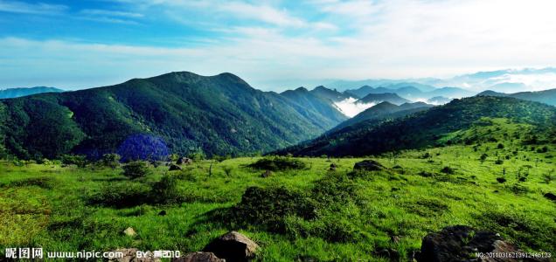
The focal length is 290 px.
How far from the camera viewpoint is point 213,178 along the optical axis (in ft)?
120

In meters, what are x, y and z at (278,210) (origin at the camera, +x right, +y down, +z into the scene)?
(0.03, 5.39, 19.70)

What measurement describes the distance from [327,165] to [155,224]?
37.9 m

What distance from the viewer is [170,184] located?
97.8 ft

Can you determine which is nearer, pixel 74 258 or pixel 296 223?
pixel 74 258

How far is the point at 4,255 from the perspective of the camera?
43.5 feet

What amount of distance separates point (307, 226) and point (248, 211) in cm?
430

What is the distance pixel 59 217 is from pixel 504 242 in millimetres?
27448

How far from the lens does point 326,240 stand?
16.0 m

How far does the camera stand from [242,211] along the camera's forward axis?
19.5m

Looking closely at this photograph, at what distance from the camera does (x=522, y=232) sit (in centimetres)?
1945

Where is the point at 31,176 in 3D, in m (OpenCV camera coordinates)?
(-35.22, 6.57, 41.38)

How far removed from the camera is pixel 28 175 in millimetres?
44750

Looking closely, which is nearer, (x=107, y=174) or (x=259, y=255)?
(x=259, y=255)

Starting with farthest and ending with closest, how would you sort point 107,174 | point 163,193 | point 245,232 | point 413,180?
1. point 107,174
2. point 413,180
3. point 163,193
4. point 245,232

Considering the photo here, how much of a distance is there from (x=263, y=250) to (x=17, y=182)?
123 feet

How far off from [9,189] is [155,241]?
88.7ft

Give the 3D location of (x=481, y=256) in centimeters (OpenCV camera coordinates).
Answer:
(802, 495, 1141)

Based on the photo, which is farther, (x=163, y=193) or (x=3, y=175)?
(x=3, y=175)

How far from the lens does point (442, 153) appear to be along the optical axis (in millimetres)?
79812

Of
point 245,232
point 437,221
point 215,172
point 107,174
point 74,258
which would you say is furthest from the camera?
point 107,174

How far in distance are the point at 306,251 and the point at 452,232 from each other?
23.6ft

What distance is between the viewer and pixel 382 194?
26734 millimetres
